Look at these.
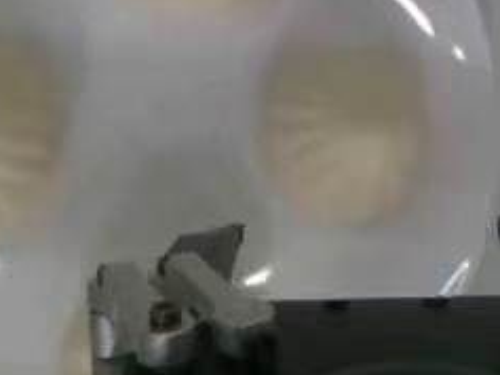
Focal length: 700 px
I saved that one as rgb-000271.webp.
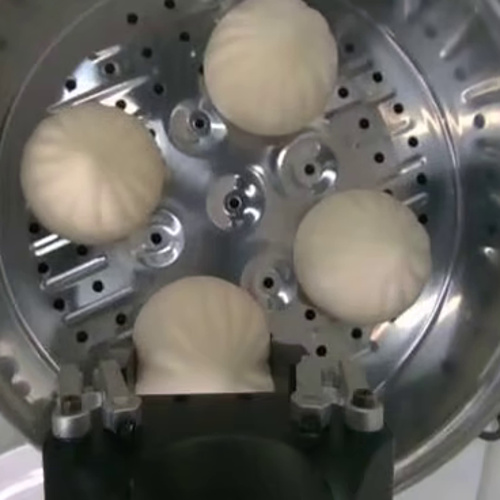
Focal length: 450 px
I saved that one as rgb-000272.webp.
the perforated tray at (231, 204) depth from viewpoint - 10.5 inches
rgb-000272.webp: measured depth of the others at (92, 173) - 8.6 inches
